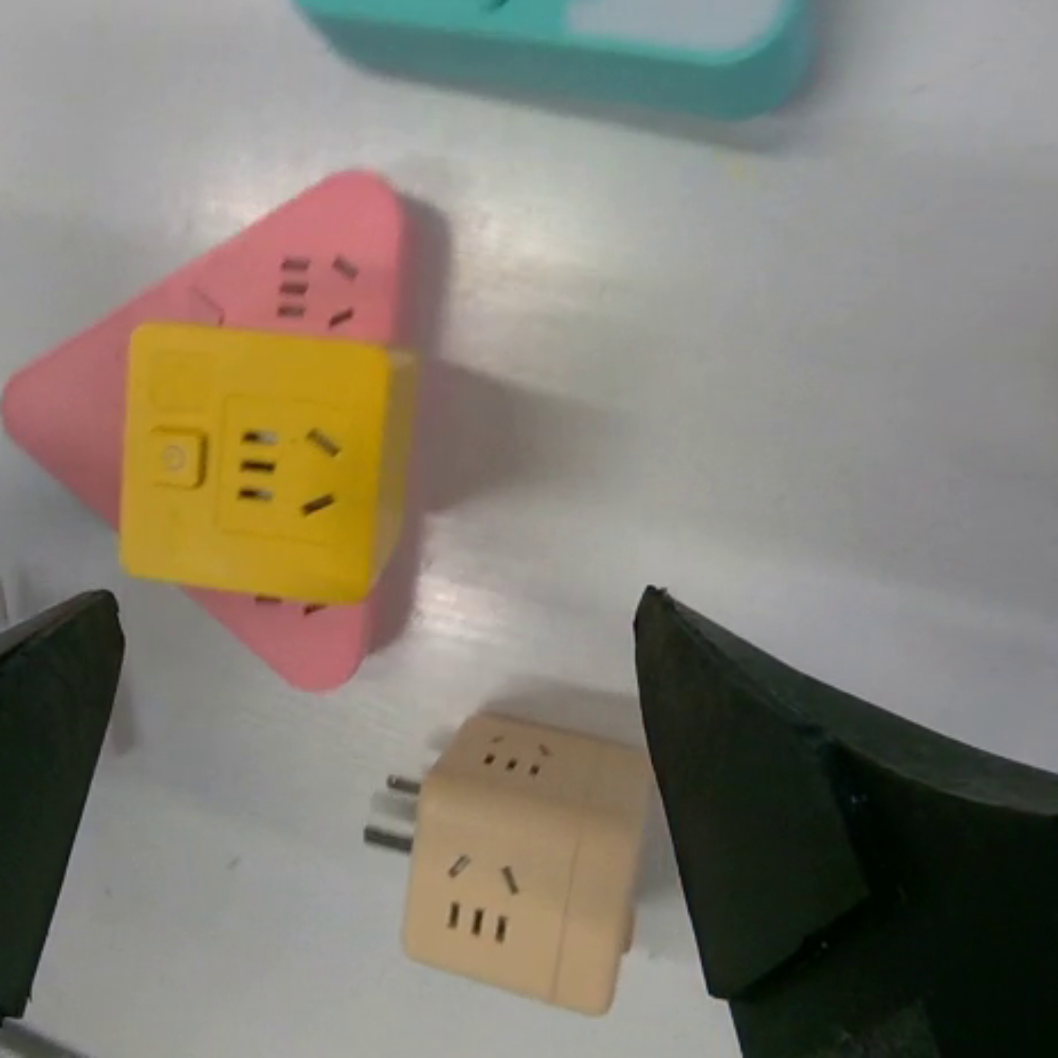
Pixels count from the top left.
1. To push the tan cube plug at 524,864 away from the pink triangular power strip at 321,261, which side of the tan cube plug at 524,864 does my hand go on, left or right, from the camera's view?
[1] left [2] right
1
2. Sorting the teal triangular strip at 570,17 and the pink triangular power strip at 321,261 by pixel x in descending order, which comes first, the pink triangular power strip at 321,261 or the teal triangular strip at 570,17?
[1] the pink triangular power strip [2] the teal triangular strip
2
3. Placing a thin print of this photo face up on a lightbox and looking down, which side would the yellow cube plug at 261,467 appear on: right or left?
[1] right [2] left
2
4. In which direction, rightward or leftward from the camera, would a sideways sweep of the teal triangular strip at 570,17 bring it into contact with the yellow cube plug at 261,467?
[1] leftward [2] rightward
1
